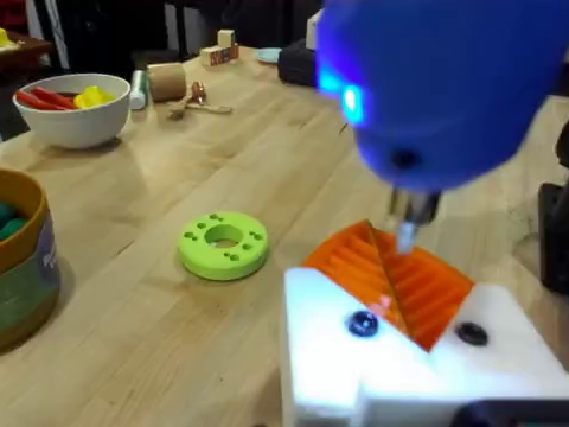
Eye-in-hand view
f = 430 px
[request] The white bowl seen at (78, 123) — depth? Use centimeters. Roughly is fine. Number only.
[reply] 54
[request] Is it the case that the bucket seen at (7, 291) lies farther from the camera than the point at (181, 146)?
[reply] nope
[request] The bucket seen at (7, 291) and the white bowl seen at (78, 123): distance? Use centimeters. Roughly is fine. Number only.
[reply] 31
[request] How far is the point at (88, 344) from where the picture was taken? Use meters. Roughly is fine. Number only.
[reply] 0.33
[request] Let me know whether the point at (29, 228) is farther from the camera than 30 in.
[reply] nope
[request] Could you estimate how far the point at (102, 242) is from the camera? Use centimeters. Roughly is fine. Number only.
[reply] 44
